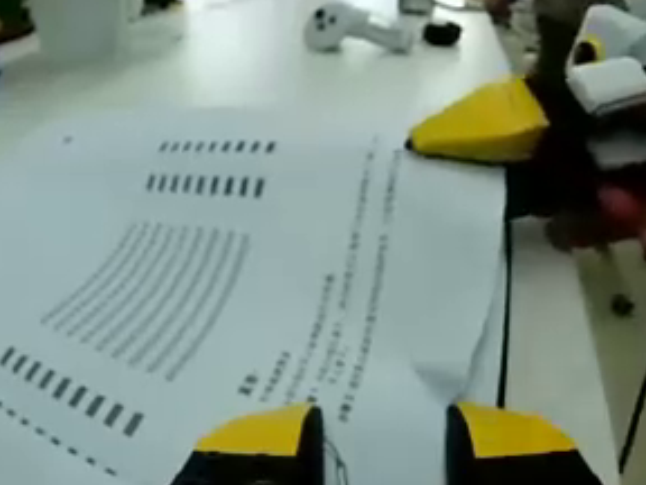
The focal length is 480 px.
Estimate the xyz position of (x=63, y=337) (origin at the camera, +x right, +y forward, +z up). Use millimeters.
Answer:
(-89, 143, -33)

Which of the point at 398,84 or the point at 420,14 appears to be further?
the point at 420,14

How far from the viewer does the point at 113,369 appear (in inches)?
5.25

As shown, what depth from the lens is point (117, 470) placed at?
0.357 feet

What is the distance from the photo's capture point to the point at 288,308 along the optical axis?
15.9cm

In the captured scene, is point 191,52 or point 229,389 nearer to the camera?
point 229,389

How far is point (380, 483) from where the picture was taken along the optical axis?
10.8 centimetres

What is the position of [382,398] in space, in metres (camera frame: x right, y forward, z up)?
(0.016, 0.130, -0.045)

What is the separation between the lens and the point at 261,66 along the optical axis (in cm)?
47.7

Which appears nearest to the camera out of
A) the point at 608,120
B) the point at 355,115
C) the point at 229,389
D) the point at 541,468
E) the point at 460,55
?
the point at 541,468

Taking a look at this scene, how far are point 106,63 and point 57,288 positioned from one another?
0.48 m

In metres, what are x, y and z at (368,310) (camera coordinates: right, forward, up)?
(0.015, 0.154, -0.022)

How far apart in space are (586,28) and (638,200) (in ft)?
0.37

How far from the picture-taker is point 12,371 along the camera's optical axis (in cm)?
13.3

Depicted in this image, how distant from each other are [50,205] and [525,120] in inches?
9.08

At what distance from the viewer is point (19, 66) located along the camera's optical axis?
2.025 ft

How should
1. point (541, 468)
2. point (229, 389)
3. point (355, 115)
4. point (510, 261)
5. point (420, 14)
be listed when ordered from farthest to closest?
point (420, 14) > point (355, 115) > point (510, 261) > point (229, 389) > point (541, 468)

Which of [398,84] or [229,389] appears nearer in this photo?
[229,389]

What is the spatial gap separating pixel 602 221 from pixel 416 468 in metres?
0.14

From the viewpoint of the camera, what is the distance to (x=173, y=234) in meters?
0.19

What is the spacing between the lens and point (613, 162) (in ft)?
0.53

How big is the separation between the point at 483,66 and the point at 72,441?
498 mm

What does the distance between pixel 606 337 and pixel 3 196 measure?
57.47 inches
